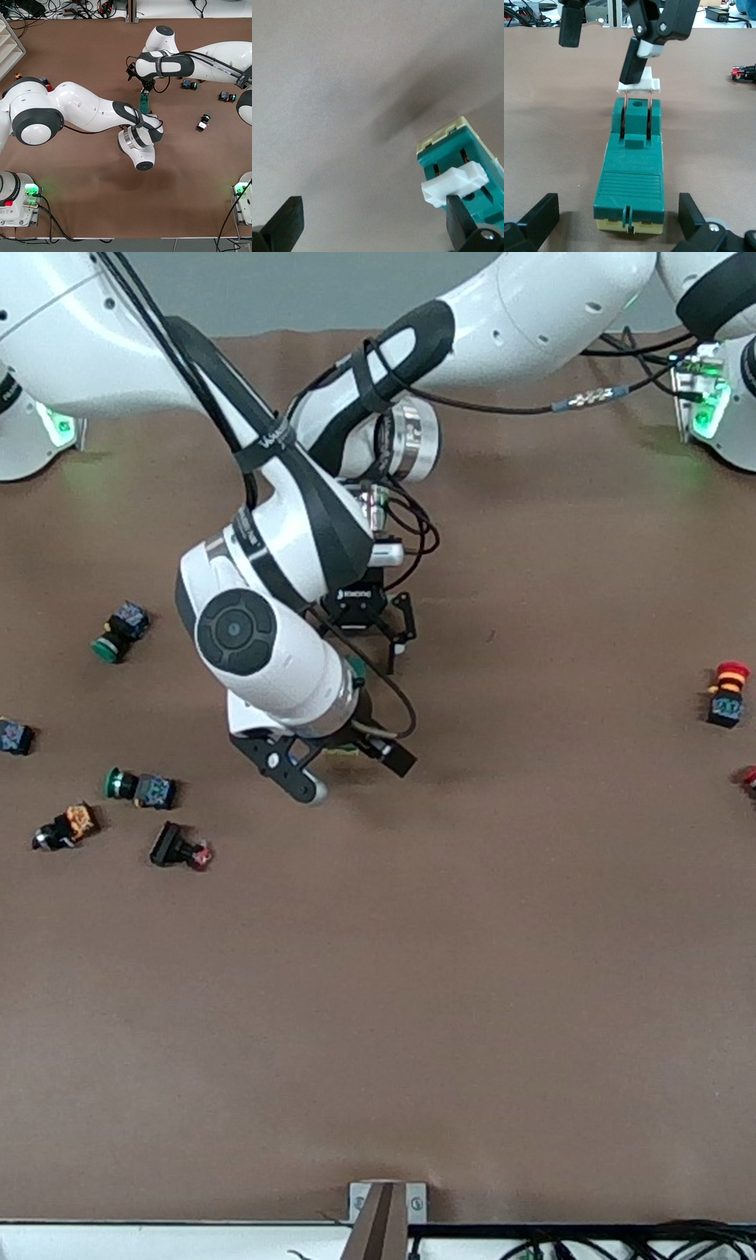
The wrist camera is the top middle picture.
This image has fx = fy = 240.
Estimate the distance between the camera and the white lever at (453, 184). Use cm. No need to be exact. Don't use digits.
fifteen centimetres
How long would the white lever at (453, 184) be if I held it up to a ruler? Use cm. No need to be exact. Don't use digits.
four centimetres
